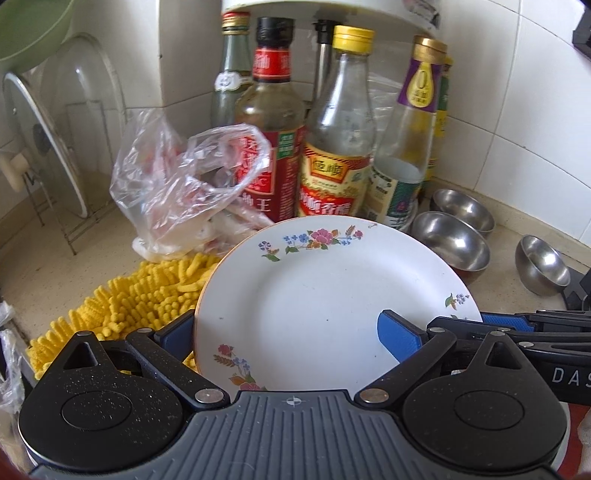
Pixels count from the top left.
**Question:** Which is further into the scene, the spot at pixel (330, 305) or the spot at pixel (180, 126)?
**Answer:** spot at pixel (180, 126)

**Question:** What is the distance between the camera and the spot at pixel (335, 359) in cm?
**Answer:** 14.3

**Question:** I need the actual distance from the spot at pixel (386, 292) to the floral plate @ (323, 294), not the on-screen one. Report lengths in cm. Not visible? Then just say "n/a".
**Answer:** 4.2

